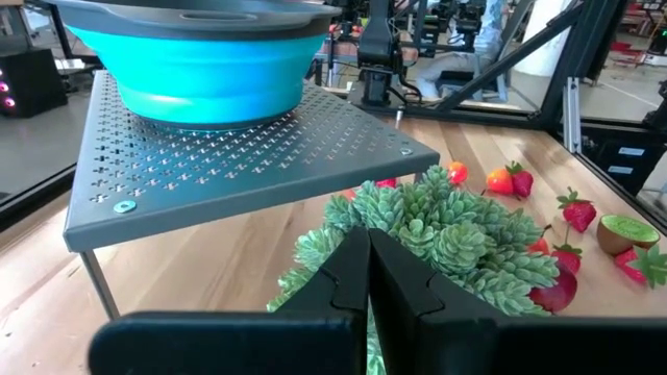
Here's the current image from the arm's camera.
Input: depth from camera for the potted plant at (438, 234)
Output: 16.4 cm.
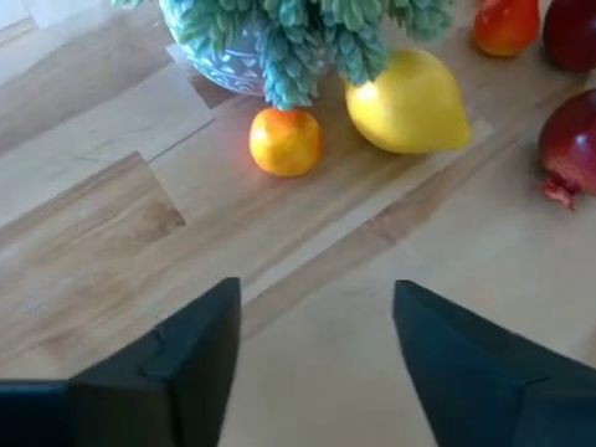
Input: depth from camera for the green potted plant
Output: 13.3 cm.
